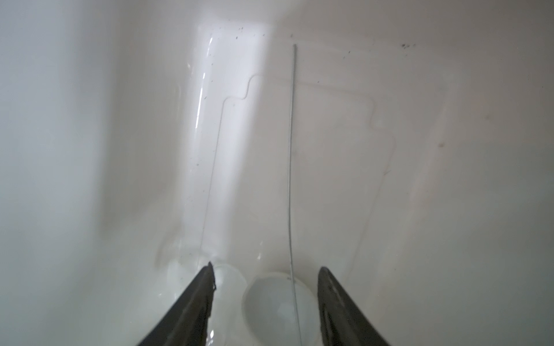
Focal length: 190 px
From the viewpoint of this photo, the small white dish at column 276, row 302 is 16 cm away.
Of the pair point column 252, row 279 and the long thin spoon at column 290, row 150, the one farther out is point column 252, row 279.
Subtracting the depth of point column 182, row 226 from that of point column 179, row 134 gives -3 cm.
